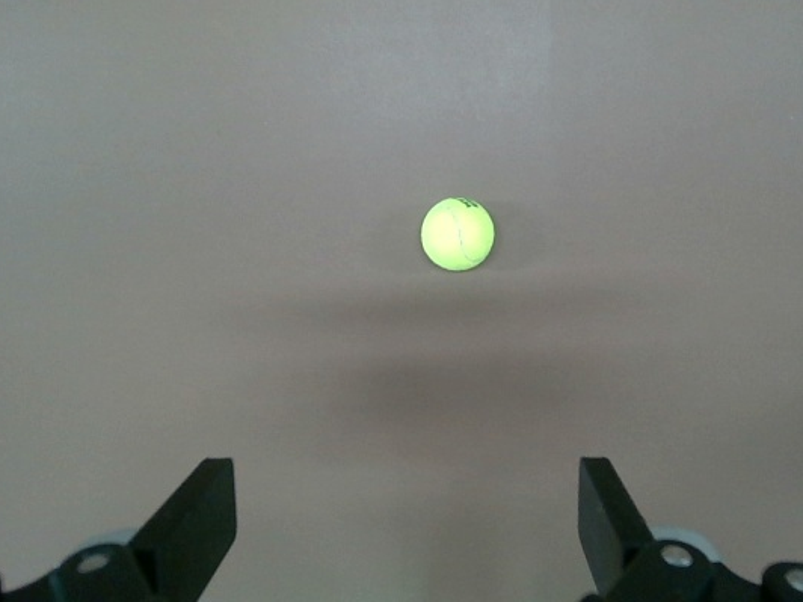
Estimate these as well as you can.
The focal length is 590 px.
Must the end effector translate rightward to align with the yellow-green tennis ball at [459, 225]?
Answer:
yes
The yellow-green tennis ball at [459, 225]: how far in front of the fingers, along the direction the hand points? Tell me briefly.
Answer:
35.0 cm ahead.
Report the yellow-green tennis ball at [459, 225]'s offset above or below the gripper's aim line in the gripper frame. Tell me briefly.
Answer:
5.0 cm up in the wrist view.
